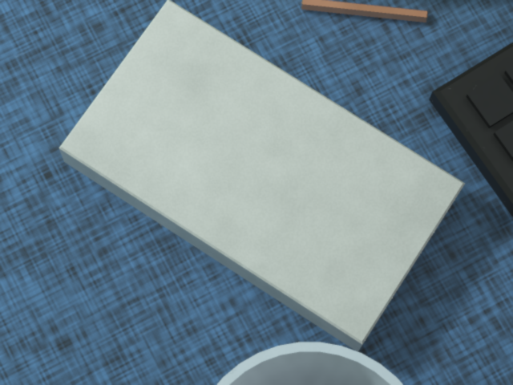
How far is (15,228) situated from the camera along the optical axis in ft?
1.75

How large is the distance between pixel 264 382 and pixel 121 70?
0.15 meters

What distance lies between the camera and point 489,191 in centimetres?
54.1

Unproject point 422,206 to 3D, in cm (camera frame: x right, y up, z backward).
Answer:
(6.5, -0.5, -51.7)

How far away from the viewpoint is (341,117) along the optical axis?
52.6 cm

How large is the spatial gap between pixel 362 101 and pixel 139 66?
93 millimetres

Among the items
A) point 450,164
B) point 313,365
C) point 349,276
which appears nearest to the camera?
point 313,365

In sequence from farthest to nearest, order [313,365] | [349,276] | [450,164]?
1. [450,164]
2. [349,276]
3. [313,365]

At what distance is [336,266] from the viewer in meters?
0.51

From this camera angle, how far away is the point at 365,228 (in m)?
0.52

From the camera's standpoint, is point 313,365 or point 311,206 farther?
point 311,206

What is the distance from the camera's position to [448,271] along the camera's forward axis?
531 mm

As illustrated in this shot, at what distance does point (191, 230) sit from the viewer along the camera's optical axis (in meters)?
0.51

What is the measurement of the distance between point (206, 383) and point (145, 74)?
124 millimetres

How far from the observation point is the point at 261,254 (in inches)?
20.11

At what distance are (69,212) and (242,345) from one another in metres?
0.09

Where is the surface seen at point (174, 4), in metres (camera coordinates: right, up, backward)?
(-0.033, 0.076, -0.538)

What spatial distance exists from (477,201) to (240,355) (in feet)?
0.38

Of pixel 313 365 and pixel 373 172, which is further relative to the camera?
pixel 373 172

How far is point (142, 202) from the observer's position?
0.52m

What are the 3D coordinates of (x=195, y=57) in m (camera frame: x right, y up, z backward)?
(-0.025, 0.054, -0.532)

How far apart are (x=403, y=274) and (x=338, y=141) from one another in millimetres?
59
